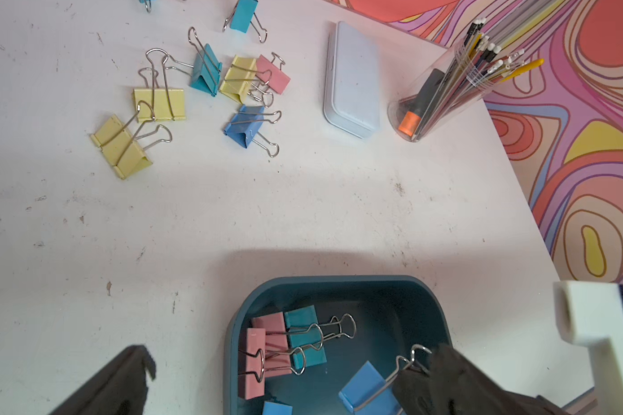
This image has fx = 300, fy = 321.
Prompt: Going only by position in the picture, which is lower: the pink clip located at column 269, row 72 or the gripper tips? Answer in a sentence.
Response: In the picture, the gripper tips appear lower than the pink clip located at column 269, row 72.

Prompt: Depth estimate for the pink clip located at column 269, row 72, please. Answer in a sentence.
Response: Relative to the camera, the pink clip located at column 269, row 72 sits at a depth of 41.4 cm.

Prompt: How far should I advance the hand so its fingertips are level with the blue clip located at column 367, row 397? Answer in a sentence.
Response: Moving straight along its axis, the tool tip reaches the level of the blue clip located at column 367, row 397 after 6.0 cm.

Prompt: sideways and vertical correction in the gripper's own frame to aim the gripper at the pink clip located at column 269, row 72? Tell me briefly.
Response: Shift 2.3 cm to the left and 4.1 cm up.

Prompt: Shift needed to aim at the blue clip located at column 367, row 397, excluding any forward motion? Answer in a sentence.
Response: The horizontal and vertical correction to target the blue clip located at column 367, row 397 is 5.5 cm to the right and 11.8 cm down.

